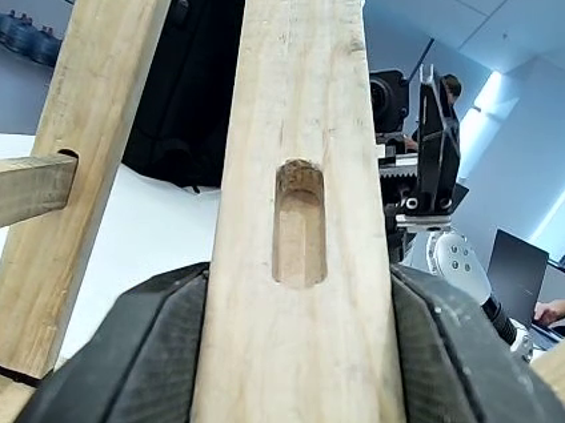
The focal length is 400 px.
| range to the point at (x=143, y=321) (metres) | 0.066 |
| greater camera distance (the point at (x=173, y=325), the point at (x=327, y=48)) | point at (x=327, y=48) |
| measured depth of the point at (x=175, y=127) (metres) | 0.752 |
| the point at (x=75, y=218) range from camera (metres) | 0.204 |
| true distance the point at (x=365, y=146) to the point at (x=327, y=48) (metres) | 0.039 |
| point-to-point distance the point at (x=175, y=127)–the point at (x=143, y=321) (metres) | 0.725 |
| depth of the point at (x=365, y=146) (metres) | 0.104 |
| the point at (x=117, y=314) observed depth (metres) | 0.068 |
